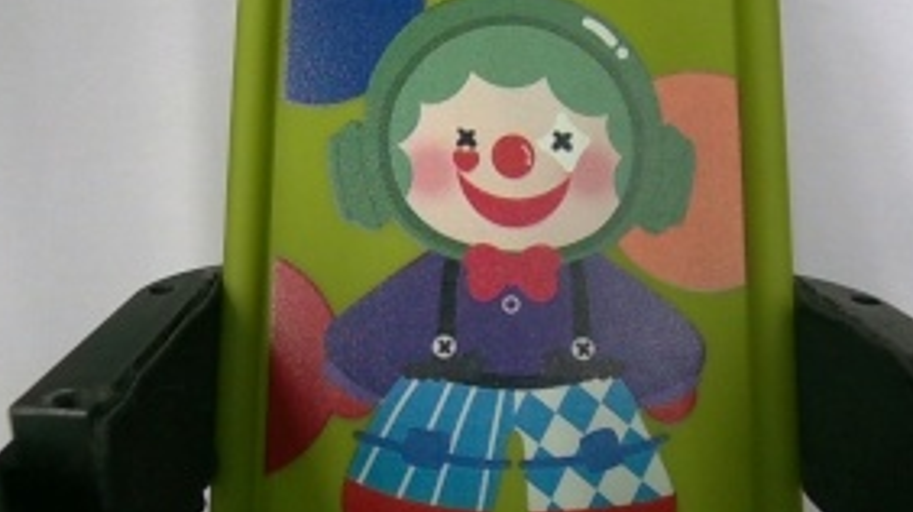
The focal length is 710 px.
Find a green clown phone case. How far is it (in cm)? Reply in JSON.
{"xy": [509, 474], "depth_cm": 8.1}
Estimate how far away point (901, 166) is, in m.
0.17
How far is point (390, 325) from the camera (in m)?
0.08
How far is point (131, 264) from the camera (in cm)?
16.9
